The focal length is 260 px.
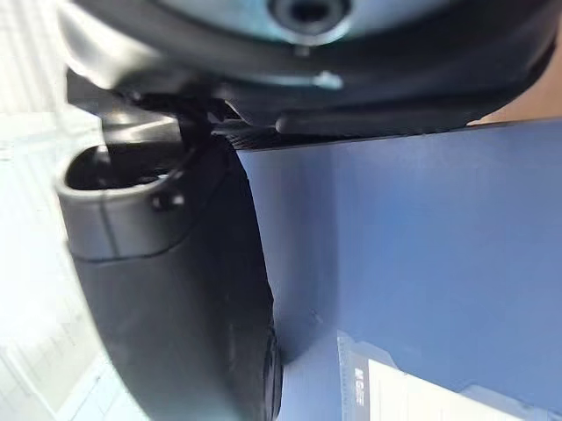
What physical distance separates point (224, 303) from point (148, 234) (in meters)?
0.027

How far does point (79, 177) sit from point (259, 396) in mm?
83

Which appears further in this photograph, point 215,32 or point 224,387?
point 224,387

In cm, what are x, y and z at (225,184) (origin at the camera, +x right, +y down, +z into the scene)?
(-1.6, -0.8, 6.9)

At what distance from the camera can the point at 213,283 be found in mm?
66

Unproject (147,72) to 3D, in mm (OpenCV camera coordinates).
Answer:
(-25, -26, 48)

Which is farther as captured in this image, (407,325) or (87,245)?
(407,325)

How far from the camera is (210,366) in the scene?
0.231 feet

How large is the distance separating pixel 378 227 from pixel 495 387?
0.307ft

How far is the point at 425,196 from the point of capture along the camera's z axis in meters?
0.114

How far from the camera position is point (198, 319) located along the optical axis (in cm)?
6.5

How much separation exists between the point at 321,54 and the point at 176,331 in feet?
0.220

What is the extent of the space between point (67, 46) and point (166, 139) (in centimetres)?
2.3

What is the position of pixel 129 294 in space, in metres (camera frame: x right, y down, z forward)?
(-0.036, 0.018, 0.061)

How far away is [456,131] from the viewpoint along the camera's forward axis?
0.101m

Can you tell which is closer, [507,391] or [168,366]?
[168,366]

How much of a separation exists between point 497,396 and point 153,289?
164 millimetres

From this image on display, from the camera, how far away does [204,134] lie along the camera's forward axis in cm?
6.0

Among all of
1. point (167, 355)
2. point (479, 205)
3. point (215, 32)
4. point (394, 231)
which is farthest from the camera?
point (394, 231)

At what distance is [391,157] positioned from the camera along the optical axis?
4.51 inches

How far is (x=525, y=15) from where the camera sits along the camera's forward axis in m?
0.044

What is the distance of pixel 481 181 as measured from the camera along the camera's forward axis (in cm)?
10.2

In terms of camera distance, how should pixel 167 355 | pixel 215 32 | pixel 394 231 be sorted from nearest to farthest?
pixel 215 32, pixel 167 355, pixel 394 231
